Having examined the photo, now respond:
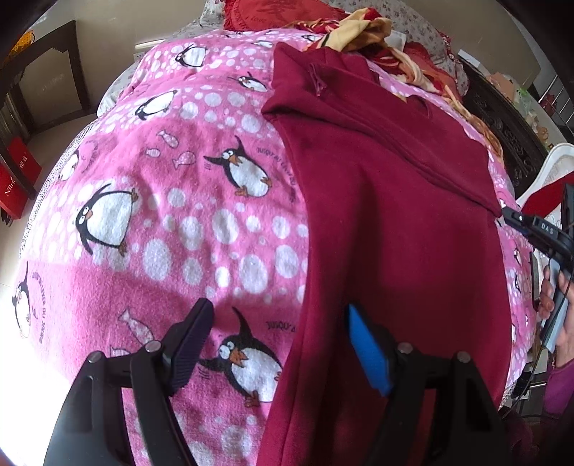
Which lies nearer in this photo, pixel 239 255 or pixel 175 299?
pixel 175 299

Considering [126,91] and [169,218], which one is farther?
[126,91]

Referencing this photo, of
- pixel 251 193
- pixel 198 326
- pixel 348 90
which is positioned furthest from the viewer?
pixel 348 90

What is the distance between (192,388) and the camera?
9.7cm

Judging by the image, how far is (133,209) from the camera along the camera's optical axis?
4.79 inches

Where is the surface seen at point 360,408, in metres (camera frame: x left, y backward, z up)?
(-0.052, -0.102, -0.102)

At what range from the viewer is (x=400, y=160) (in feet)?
0.586

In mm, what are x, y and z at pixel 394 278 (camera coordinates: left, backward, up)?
(-92, -154, -26)

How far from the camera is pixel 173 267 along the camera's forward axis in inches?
4.75

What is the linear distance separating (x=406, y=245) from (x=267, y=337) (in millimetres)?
140

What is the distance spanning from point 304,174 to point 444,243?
0.517 feet

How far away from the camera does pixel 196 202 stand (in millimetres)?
142

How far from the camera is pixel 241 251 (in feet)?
0.467

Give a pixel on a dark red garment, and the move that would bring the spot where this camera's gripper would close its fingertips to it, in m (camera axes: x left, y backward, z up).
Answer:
(386,223), offset (-0.096, -0.045, 0.054)

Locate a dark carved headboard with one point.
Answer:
(509,135)

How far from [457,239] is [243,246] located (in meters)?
0.219

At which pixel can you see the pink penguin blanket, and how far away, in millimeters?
(161, 215), 129 millimeters

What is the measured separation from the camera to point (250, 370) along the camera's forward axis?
0.115 m

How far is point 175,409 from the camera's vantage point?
0.086 m

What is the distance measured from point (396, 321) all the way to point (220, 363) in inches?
5.00
